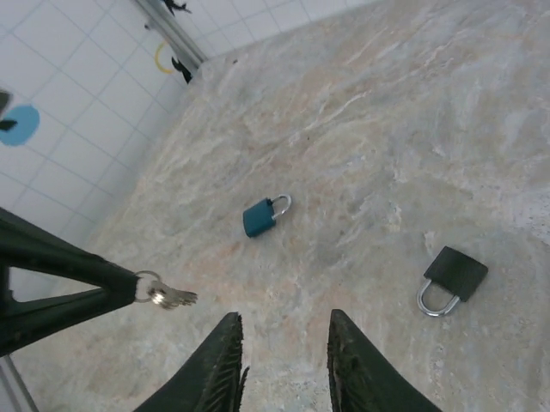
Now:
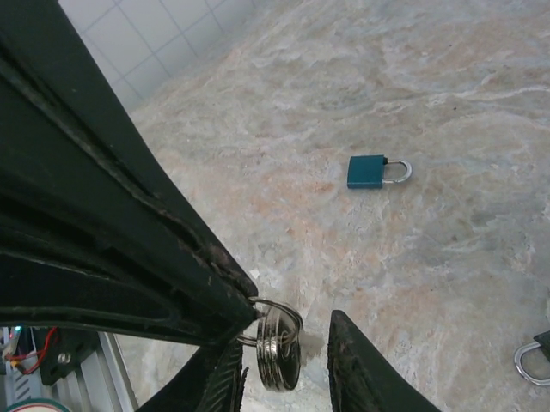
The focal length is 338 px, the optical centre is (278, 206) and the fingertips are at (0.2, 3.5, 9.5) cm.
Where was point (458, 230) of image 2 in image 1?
[342, 225]
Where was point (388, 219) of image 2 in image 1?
[289, 245]
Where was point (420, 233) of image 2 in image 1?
[315, 242]
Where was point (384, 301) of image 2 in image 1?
[308, 315]
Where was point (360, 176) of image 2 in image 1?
[255, 223]
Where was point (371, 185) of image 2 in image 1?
[266, 226]
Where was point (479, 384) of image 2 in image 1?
[404, 343]
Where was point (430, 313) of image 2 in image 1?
[346, 304]
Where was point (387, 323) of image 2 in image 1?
[316, 333]
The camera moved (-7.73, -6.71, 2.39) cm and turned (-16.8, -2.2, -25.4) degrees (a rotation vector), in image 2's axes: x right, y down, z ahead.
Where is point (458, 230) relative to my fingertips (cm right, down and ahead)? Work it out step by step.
Match in image 1: (342, 225)
Lens distortion: small
Corrected for the turn = (342, 225) rotated by (16.8, 2.2, 25.4) degrees = (364, 157)
Shift in x = 364 - 458 = -94 px
Pixels from centre = 364 - 278 = 86 px
Depth = (focal length * move right - pixels from centre * move ahead) / shift = (338 * (-7.73) - 86 * 2.39) / (-94) = (-2612.74 - 205.54) / (-94) = -2818.28 / (-94) = 30.0 cm
Right of the camera: about 16.2 cm
Down from the camera: about 2.2 cm
Offset = (right, down, depth) - fingertips = (16.2, 2.2, 30.0) - (0.2, 3.5, 9.5) = (16.0, -1.3, 20.5) cm
Between the fingers? no
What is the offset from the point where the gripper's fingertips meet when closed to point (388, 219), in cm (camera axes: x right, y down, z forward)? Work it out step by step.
Match in image 1: (289, 245)
Lens distortion: small
Corrected for the turn = (289, 245) rotated by (16.8, 2.2, 25.4) degrees = (306, 152)
Shift in x = 306 - 388 = -82 px
Pixels from centre = 306 - 278 = 28 px
Depth = (focal length * move right - pixels from centre * move ahead) / shift = (338 * (-7.73) - 28 * 2.39) / (-82) = (-2612.74 - 66.92) / (-82) = -2679.66 / (-82) = 32.7 cm
Right of the camera: about 10.8 cm
Down from the camera: about 1.2 cm
Offset = (right, down, depth) - fingertips = (10.8, 1.2, 32.7) - (0.2, 3.5, 9.5) = (10.6, -2.3, 23.2) cm
Between the fingers? no
